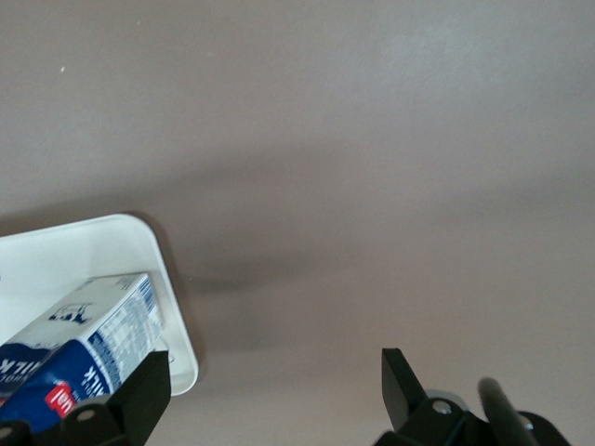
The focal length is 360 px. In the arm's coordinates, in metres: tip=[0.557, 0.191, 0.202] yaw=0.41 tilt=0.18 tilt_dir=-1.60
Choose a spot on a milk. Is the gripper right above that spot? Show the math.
Milk: at (84, 345)
Going straight down, the gripper lands at: (302, 227)
Error right in the image ≈ -0.162 m
Error up in the image ≈ -0.062 m
Image right, in the arm's axes = (cos(yaw), sin(yaw)) = (cos(0.41), sin(0.41)) = (0.917, 0.399)
Image up, in the arm's axes = (-sin(yaw), cos(yaw)) = (-0.399, 0.917)
Move = error right * image right + error up * image up = -0.162 * (0.917, 0.399) + (-0.062) * (-0.399, 0.917) = (-0.124, -0.121) m
Goal = tip + move = (0.557, 0.191) + (-0.124, -0.121) = (0.433, 0.070) m
Distance to move = sqrt((-0.124)^2 + (-0.121)^2) = 0.173 m
Lined up (within 0.02 m)? 0.173 >= 0.02, so no
